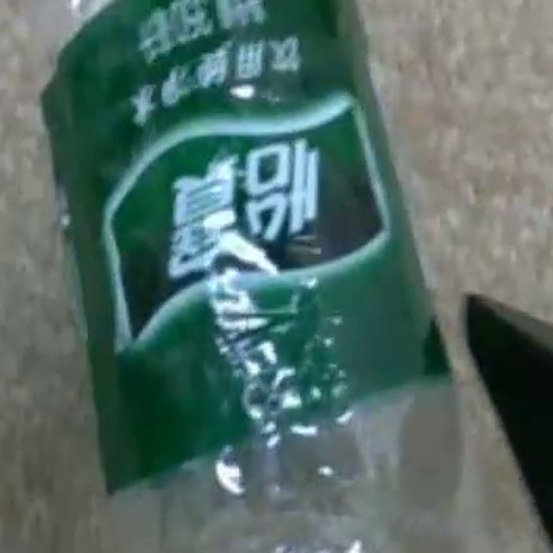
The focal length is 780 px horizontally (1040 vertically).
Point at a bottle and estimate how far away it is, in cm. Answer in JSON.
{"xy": [297, 271], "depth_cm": 11.7}
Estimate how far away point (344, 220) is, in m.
0.120
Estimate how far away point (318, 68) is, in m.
0.126
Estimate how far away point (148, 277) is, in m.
0.123
